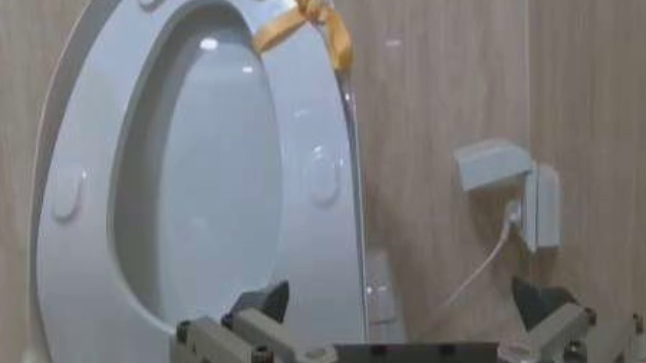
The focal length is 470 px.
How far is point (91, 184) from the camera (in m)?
0.502
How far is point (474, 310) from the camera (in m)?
0.808
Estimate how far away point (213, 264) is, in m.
0.552
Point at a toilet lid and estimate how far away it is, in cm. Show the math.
Location: (197, 180)
Endpoints: (37, 152), (355, 138)
Apparent size = sqrt((355 - 37)**2 + (152 - 138)**2) = 318 px
Actual size ~ 35.6 cm
Distance from the camera = focal length * actual size / apparent size = 470 * 35.6 / 318 = 52.6 cm
